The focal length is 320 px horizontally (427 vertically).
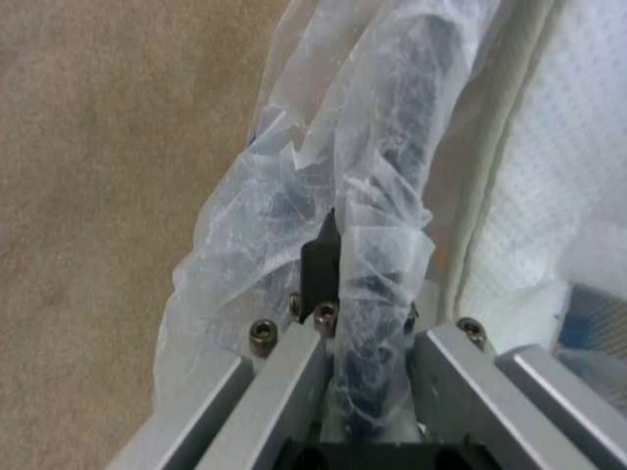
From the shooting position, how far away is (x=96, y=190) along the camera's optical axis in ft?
1.369

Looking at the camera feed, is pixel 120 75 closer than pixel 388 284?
No

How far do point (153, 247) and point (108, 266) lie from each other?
0.181 ft

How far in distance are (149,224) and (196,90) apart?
174mm

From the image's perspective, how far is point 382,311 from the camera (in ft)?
0.319

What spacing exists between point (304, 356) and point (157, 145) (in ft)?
1.462

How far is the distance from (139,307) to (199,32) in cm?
33.6

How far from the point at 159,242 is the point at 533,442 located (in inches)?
17.49

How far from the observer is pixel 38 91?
421 mm

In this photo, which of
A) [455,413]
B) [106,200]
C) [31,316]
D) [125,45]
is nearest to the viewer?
[455,413]

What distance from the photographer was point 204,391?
0.076 m

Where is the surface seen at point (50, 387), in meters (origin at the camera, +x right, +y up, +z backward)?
(-0.300, -0.129, -0.358)

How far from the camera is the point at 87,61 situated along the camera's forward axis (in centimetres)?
44.9

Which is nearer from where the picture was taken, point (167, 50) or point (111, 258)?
point (111, 258)

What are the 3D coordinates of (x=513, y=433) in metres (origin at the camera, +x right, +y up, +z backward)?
(0.041, -0.030, -0.064)

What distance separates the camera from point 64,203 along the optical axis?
40.2cm

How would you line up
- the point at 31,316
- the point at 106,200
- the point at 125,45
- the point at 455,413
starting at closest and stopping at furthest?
the point at 455,413
the point at 31,316
the point at 106,200
the point at 125,45

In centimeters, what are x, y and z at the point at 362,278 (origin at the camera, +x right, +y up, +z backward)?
(1.6, -1.0, -9.9)

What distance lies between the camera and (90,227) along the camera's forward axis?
1.330 ft

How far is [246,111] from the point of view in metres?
0.509

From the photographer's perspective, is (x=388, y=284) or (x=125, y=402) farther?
(x=125, y=402)

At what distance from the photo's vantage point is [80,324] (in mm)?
380

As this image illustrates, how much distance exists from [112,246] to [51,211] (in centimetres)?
7.8
